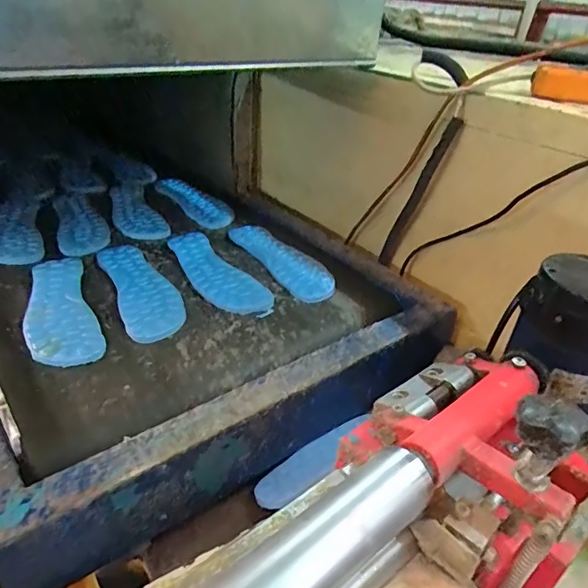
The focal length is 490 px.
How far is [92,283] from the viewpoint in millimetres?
694

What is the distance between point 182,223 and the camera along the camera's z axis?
0.913 metres

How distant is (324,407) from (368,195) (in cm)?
43.4

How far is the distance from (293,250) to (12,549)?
0.545 m

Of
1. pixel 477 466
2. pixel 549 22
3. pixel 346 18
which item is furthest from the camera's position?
pixel 549 22

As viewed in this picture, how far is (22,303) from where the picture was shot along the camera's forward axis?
63.5 centimetres

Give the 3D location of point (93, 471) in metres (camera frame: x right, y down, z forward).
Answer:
(-0.179, 0.158, 0.430)

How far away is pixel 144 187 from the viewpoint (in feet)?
3.433

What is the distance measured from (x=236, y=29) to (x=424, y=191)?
32.0 centimetres

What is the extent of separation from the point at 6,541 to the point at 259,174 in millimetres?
800

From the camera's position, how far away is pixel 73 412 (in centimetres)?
49.4

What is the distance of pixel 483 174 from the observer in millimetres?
621

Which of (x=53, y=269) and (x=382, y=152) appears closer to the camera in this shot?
(x=53, y=269)

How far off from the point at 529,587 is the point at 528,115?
0.485 meters

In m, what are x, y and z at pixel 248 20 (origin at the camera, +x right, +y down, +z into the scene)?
(-0.056, -0.334, 0.608)

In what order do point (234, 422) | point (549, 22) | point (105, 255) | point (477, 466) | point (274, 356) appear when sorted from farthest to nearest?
point (549, 22)
point (105, 255)
point (274, 356)
point (234, 422)
point (477, 466)

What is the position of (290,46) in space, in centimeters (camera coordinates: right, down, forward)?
(-0.5, -38.1, 76.2)

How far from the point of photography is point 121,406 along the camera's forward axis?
1.689 ft

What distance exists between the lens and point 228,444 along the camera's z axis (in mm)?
497

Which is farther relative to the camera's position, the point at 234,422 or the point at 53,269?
the point at 53,269

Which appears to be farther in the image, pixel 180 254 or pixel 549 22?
pixel 549 22

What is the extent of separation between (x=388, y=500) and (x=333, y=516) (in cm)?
3.6

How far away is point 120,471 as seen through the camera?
0.430m
